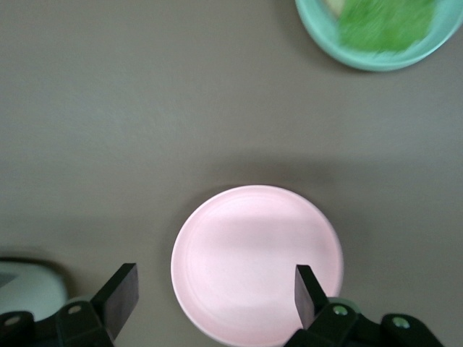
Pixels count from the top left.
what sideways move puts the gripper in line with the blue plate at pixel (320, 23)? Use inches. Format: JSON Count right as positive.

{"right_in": 4}

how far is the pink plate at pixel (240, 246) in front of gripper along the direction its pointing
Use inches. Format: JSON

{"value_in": 7}

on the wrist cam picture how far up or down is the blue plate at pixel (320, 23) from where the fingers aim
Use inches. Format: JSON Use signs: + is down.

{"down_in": -9}

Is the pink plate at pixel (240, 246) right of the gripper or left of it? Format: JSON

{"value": "right"}

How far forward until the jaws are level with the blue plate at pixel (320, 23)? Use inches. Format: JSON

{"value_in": 7}

